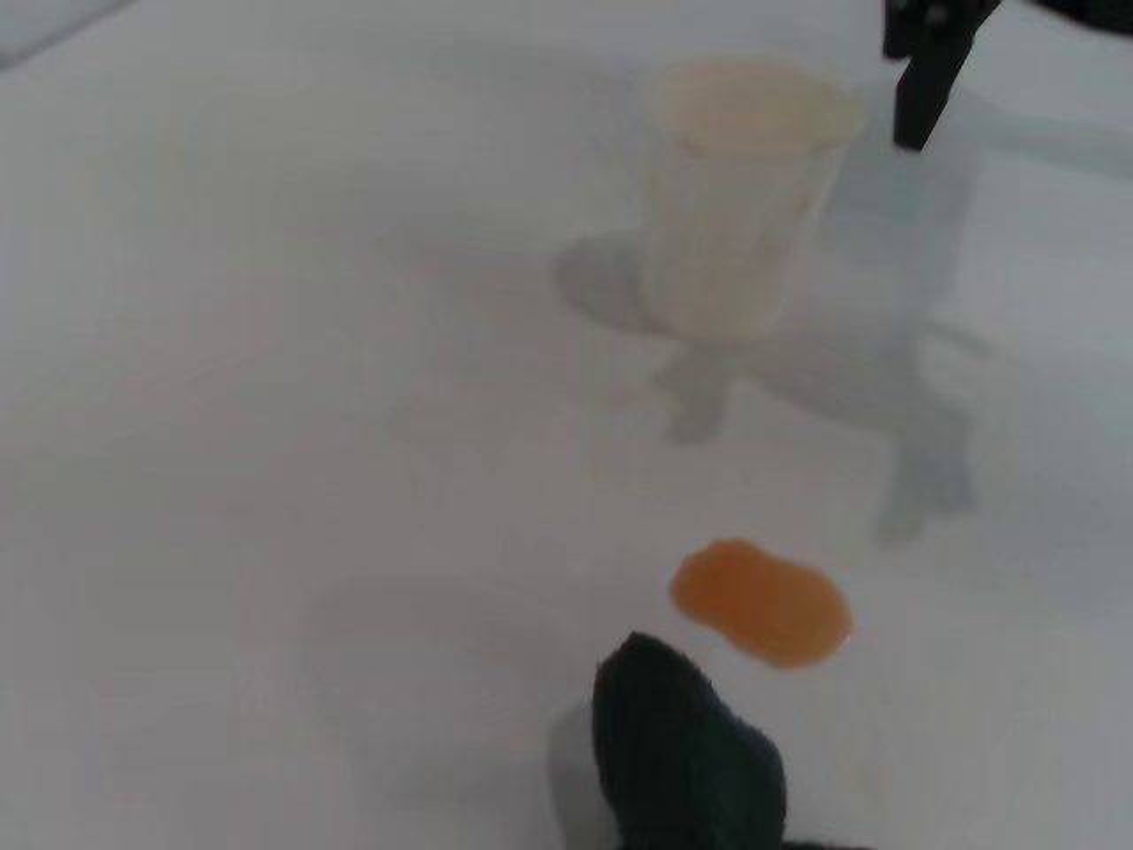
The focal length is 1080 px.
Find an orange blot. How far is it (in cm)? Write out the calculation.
Position in the image: (772, 606)
Opposite edges: (683, 562), (843, 642)
Size in the image = √((843 − 683)² + (642 − 562)²) = 179 px
Actual size ≈ 4.7 cm
Depth = focal length × actual size / size in the image = 1080 × 4.7 / 179 = 28.4 cm
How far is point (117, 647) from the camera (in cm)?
26.2
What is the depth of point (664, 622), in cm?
28.5
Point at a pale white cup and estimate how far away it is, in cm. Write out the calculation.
Position in the image: (753, 133)
Opposite edges: (665, 327), (778, 62)
Size in the image = √((778 − 665)² + (327 − 62)²) = 288 px
Actual size ≈ 9.7 cm
Depth = focal length × actual size / size in the image = 1080 × 9.7 / 288 = 36.4 cm
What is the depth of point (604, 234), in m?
0.434
